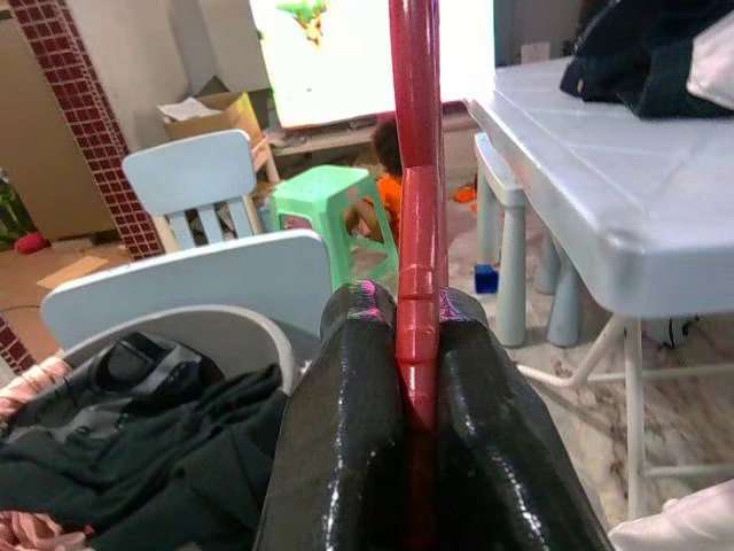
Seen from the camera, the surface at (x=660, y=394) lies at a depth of 1051 millimeters.
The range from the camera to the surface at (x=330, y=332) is 75 millimeters.
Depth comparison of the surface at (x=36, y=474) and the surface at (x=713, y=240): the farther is the surface at (x=36, y=474).
